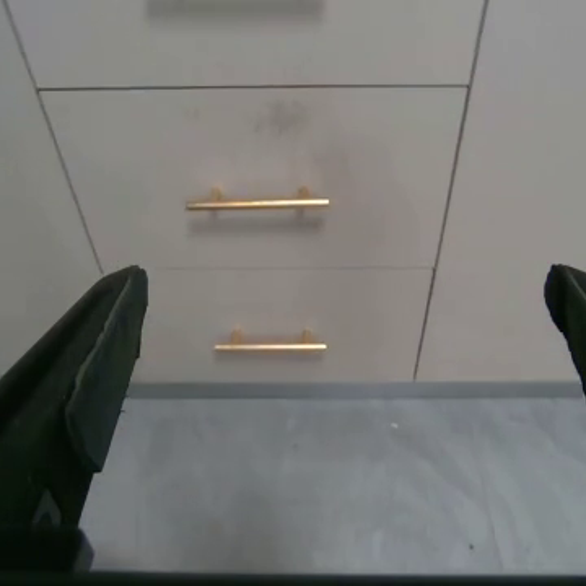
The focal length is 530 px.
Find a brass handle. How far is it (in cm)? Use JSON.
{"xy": [306, 344], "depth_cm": 77.8}
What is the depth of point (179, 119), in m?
0.528
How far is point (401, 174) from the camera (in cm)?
57.6
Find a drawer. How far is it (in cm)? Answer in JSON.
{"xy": [158, 145], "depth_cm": 55.0}
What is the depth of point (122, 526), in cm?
78.6
